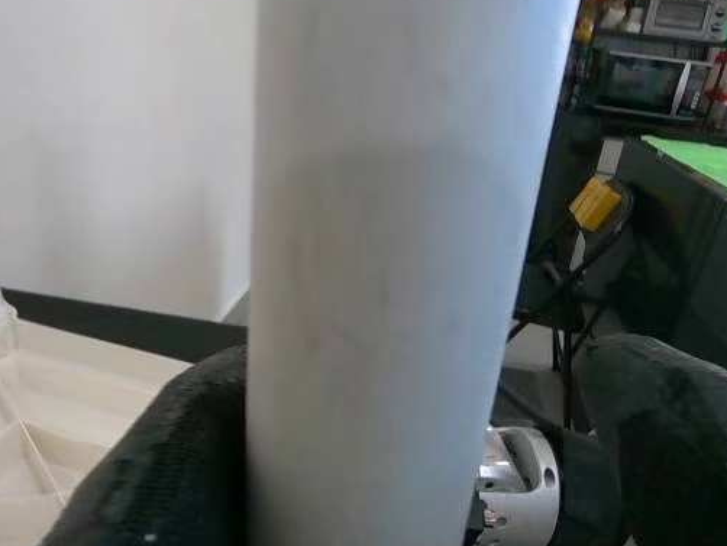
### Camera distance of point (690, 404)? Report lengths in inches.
Approximately 2.7 in

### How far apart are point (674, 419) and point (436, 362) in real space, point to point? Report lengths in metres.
Approximately 0.033 m

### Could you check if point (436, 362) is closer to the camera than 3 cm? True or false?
False

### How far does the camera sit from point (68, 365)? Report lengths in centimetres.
Approximately 53.9 cm

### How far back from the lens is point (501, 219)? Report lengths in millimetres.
Approximately 61 mm

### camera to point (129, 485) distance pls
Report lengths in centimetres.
Approximately 6.1 cm

